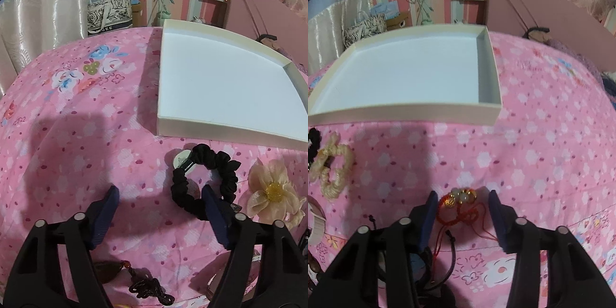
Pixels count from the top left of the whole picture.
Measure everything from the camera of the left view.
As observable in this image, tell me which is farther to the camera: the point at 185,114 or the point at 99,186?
the point at 185,114

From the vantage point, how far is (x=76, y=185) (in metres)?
0.12

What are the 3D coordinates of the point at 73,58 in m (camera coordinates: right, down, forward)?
(-0.139, -0.161, 0.183)

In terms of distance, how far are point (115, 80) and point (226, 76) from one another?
15.7cm

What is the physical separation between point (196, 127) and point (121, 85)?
10.5 centimetres

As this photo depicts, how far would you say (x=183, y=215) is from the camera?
4.67 inches

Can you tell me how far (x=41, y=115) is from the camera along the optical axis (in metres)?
0.14

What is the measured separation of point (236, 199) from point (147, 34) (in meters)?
0.30

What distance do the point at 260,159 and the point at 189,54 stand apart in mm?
185

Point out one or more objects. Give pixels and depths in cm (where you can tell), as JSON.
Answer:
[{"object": "shallow white box", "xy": [230, 133], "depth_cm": 12.0}, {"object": "cream fabric-flower hair tie", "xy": [272, 192]}, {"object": "black scrunchie", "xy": [207, 180], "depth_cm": 12.9}, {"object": "black knotted cord", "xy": [136, 280]}]

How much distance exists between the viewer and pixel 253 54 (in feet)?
0.68

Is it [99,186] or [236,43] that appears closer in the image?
[99,186]

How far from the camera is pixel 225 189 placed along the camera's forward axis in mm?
115

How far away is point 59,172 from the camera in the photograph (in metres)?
0.12

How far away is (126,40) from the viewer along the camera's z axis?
0.19m

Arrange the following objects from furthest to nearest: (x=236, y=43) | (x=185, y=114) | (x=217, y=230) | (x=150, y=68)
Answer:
1. (x=236, y=43)
2. (x=150, y=68)
3. (x=185, y=114)
4. (x=217, y=230)

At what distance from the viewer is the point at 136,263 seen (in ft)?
0.34

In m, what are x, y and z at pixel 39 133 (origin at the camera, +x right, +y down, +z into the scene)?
(-0.136, -0.023, 0.133)
